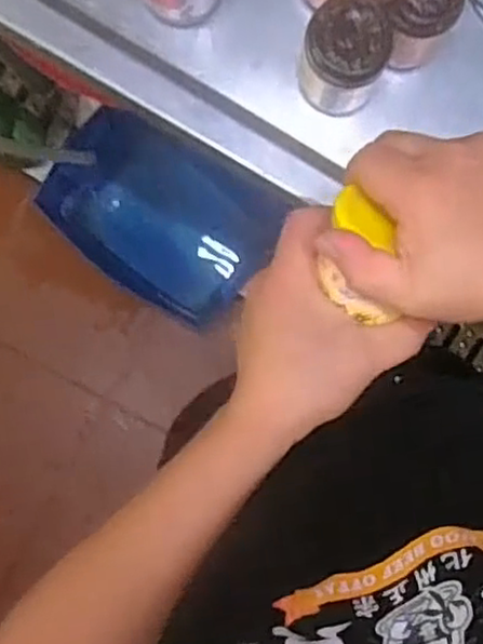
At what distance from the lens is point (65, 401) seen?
1.440 m

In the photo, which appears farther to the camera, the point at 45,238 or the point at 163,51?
the point at 45,238

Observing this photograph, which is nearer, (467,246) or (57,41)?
(467,246)

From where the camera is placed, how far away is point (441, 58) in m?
0.661

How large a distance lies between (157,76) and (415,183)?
1.187ft

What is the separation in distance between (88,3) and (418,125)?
0.300m

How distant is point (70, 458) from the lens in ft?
4.673

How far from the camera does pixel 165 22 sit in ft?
2.139

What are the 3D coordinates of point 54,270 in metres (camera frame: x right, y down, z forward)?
(-0.354, -0.092, 1.444)

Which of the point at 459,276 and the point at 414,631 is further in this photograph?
the point at 459,276

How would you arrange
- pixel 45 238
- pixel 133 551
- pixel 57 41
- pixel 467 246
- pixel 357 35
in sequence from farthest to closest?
pixel 45 238 > pixel 57 41 > pixel 357 35 > pixel 133 551 > pixel 467 246

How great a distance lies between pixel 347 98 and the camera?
2.166 feet

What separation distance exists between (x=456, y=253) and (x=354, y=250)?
5.0 cm

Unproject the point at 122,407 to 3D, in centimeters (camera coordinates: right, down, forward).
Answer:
(-23.0, 17.1, 143.0)

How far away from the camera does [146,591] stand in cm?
38.2

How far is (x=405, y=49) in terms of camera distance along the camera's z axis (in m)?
0.643

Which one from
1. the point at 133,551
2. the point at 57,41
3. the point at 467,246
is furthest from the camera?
the point at 57,41

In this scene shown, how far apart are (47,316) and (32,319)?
27mm

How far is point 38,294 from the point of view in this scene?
1.448 meters

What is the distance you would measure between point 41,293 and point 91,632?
113.4 centimetres

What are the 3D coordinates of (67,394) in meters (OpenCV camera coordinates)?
(-0.337, 0.146, 1.440)

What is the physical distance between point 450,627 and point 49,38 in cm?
57.8

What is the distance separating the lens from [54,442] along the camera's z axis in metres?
1.432
